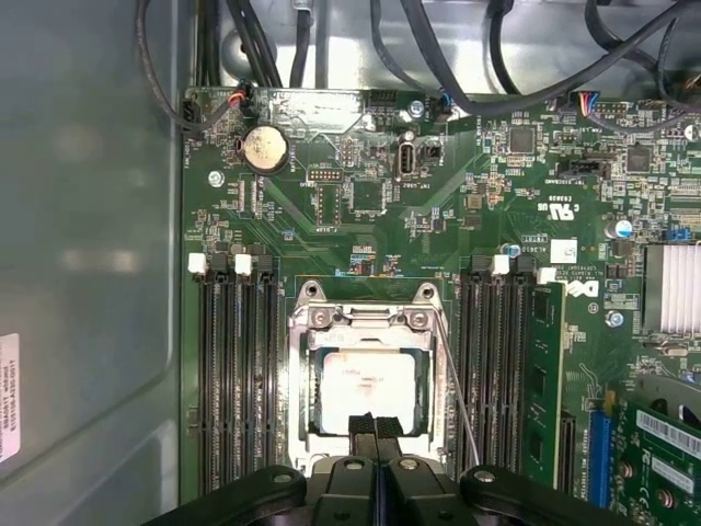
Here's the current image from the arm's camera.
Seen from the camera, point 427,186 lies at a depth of 8 in.
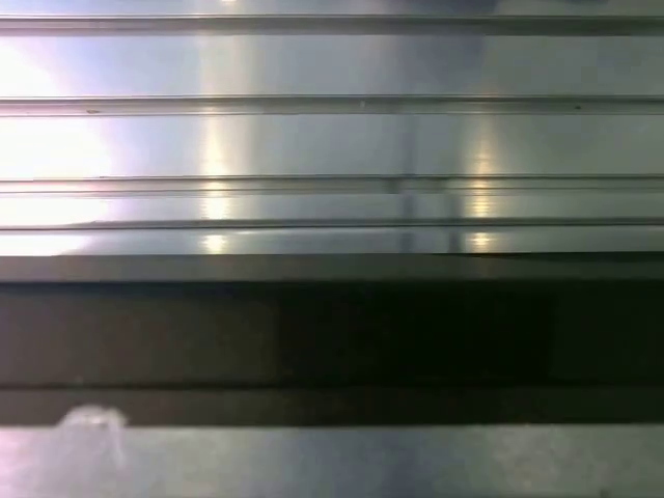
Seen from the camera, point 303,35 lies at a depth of 8 in.
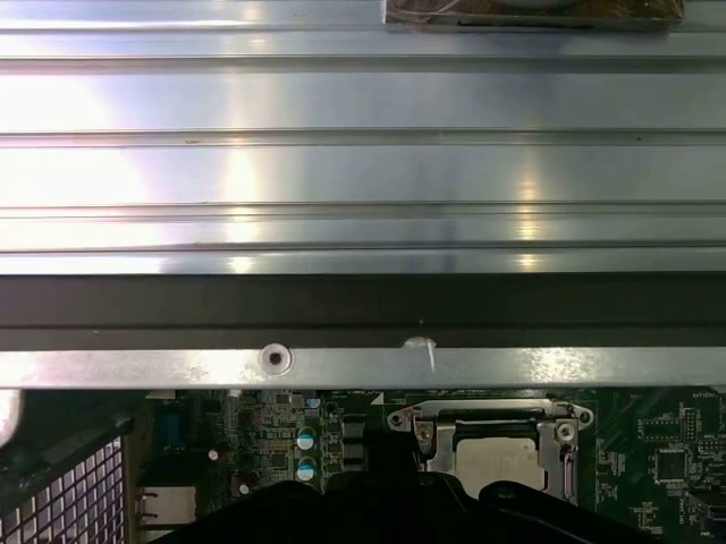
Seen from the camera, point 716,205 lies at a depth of 10 in.
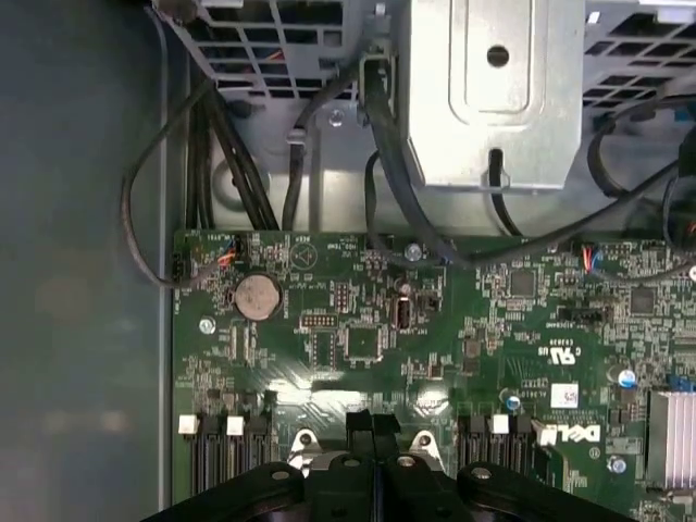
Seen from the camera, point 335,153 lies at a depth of 8 in.
